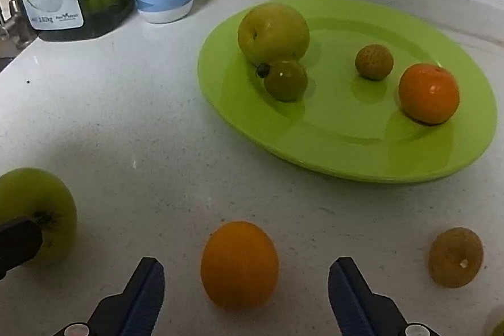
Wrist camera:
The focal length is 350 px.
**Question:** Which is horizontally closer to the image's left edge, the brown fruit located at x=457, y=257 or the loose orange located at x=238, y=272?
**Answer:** the loose orange

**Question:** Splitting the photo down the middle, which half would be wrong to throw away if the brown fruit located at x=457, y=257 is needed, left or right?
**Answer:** right

